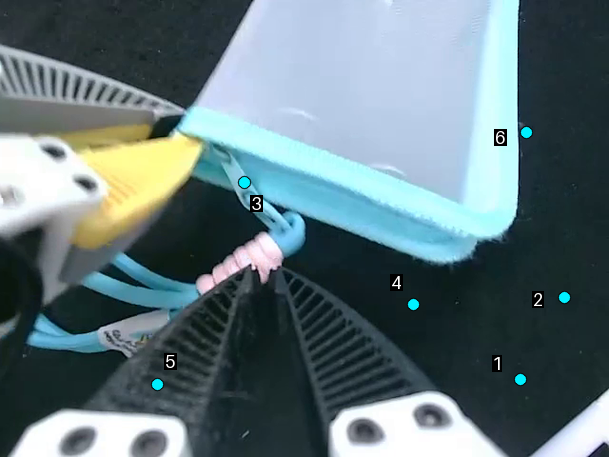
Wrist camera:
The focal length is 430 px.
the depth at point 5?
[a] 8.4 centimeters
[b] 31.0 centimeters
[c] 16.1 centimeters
a
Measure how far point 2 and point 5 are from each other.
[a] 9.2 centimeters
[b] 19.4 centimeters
b
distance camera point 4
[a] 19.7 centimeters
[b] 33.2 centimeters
a
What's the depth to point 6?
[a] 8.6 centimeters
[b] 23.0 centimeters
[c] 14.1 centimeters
b
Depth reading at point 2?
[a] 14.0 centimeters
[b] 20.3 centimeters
b
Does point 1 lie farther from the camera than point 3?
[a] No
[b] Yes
b
